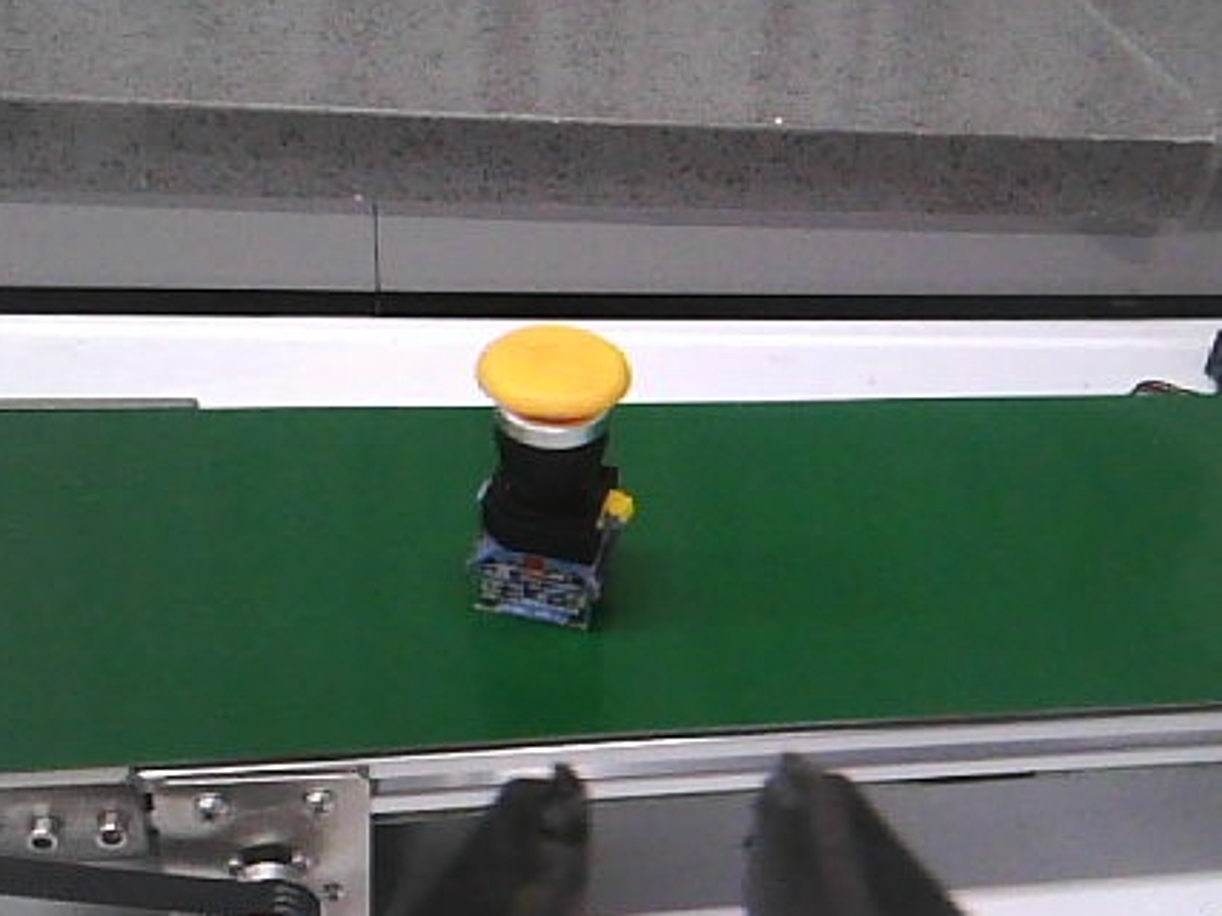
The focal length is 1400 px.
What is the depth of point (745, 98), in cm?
61.3
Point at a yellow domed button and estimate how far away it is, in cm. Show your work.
Position in the image: (542, 373)
Endpoints: (479, 374), (628, 374)
Apparent span = 628 − 479 = 149 px
Real span ≈ 3.7 cm
Distance from the camera = focal length × real span / apparent span = 1400 × 3.7 / 149 = 34.8 cm
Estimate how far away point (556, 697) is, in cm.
35.9
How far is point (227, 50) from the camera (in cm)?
59.8
